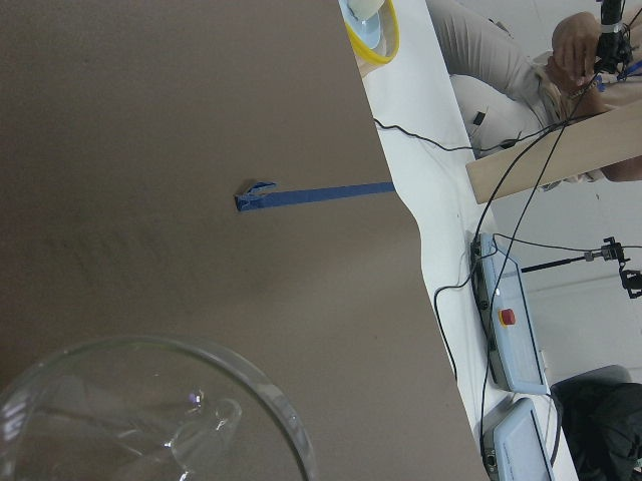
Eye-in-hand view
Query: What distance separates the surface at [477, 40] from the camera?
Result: 133.5 cm.
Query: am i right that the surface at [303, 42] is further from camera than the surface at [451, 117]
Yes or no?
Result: no
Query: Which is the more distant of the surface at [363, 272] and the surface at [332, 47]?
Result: It would be the surface at [332, 47].
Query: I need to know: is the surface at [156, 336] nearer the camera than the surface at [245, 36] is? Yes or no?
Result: yes
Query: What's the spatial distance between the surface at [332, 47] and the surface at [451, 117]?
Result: About 67.1 cm.
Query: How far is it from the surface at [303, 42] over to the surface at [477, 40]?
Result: About 111.7 cm, straight-line.
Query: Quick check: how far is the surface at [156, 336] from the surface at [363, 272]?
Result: It comes to 19.8 cm.
